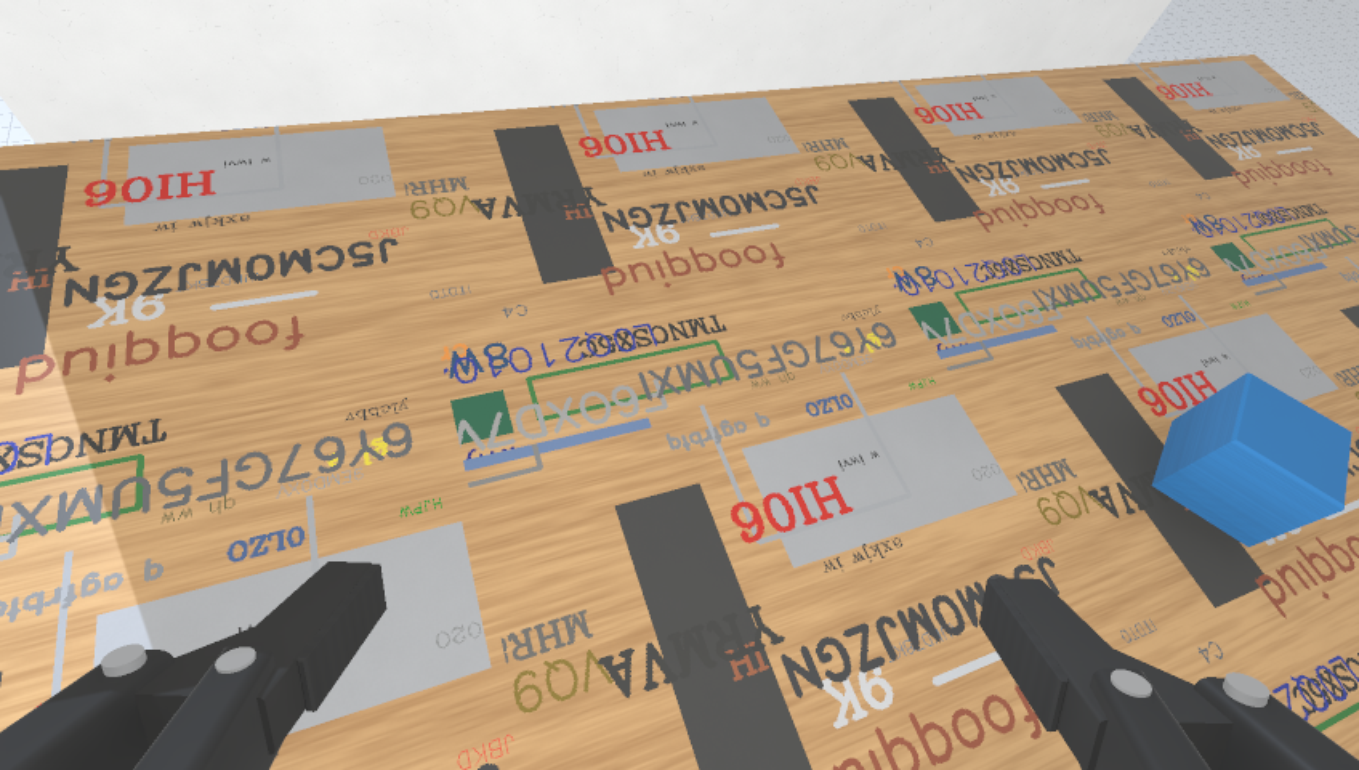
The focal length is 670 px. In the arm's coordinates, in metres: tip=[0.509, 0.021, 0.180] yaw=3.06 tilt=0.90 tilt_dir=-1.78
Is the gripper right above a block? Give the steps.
Block: at (1255, 462)
Spot straight below the gripper: (620, 696)
Offset right in the image ≈ 0.236 m
Offset up in the image ≈ 0.088 m
Image right, in the arm's axes = (cos(yaw), sin(yaw)) = (cos(3.06), sin(3.06)) = (-0.997, 0.082)
Image up, in the arm's axes = (-sin(yaw), cos(yaw)) = (-0.082, -0.997)
Move = offset right · image right + offset up · image up = 0.236 · (-0.997, 0.082) + 0.088 · (-0.082, -0.997) = (-0.243, -0.068) m
New position = tip + move = (0.509, 0.021) + (-0.243, -0.068) = (0.266, -0.047) m
Length of the move = √((-0.243)² + (-0.068)²) = 0.252 m
Lined up (within 0.02 m)? 0.252 ≥ 0.02, so no
